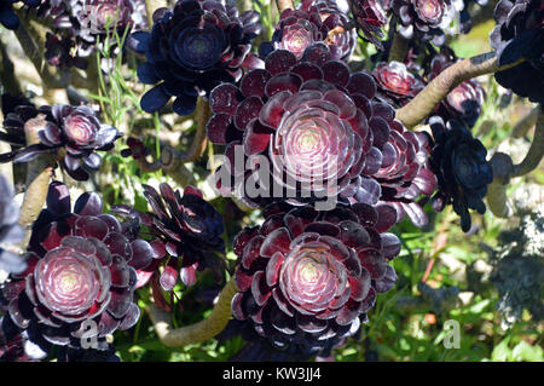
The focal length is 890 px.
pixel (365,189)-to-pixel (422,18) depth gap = 18 centimetres
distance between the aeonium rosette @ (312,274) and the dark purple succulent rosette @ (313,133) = 14 centimetres
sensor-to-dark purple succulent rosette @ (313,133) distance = 82 centimetres
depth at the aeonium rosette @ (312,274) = 86 centimetres
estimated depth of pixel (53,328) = 88 centimetres
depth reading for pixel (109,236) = 89 centimetres
